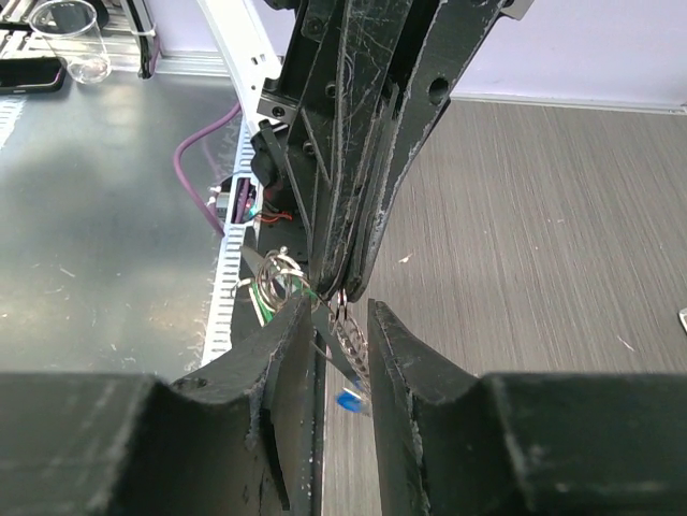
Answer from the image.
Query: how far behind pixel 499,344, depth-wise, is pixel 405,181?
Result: 11.5 centimeters
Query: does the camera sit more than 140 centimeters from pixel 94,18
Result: no
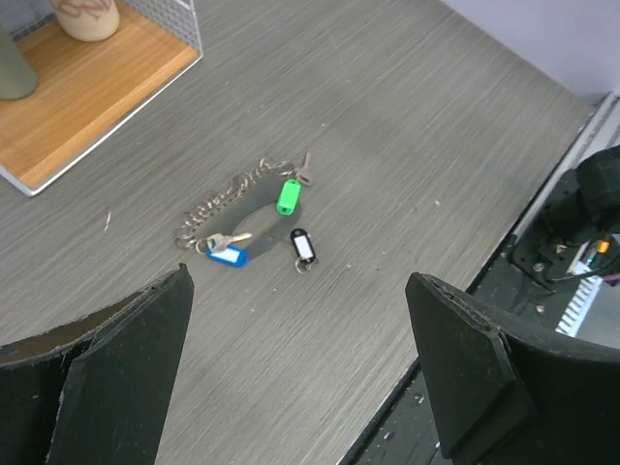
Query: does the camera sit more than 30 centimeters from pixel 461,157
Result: yes
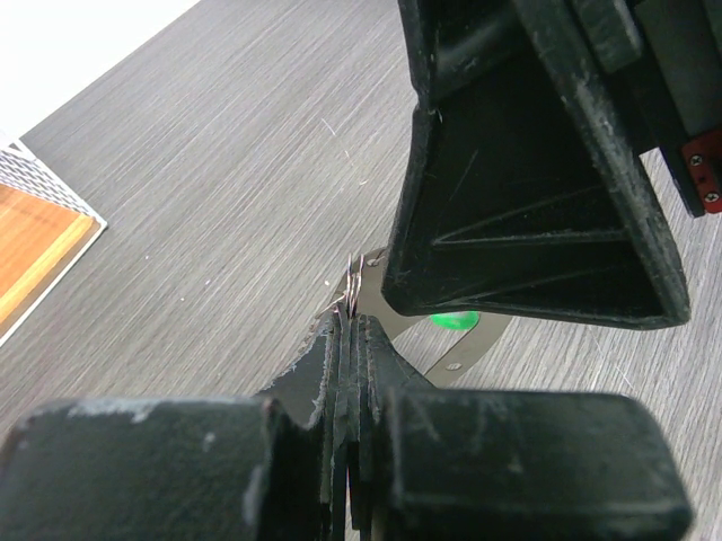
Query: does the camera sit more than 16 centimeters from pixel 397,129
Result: yes
